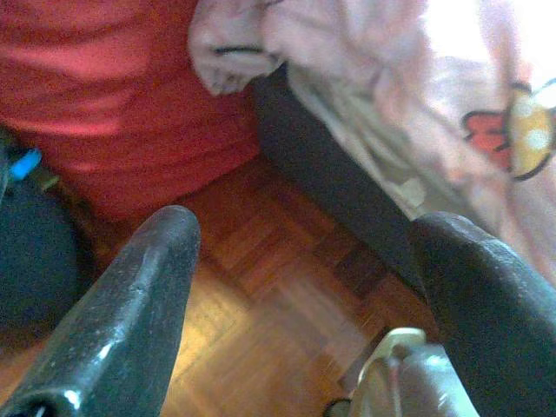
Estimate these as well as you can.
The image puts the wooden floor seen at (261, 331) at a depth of 58.1cm.
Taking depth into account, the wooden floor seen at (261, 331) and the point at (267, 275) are 9.4cm apart.
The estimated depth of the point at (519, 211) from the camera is 28.4cm.
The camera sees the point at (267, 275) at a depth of 62.1cm.
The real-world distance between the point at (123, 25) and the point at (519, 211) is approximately 43.6cm.
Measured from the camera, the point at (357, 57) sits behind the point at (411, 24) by 5.3cm.
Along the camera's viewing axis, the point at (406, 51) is 28.1cm out.
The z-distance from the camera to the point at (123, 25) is 39.1cm.
